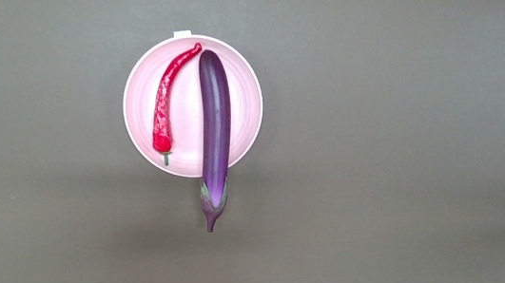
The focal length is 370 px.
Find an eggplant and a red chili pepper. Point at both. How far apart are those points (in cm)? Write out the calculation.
Eggplant: at (212, 73), depth ≈ 49.3 cm
Red chili pepper: at (161, 132), depth ≈ 53.1 cm
Offset across the image ≈ 10.3 cm
Depth offset = 53.1 - 49.3 = 3.8 cm
Distance = √(offset across the image² + depth offset²) = √(10.3² + 3.8²) = 11.0 cm
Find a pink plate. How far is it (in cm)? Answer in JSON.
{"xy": [145, 78], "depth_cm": 52.1}
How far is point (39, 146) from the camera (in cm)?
54.5
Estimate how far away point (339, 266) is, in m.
0.62
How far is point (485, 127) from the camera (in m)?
0.57
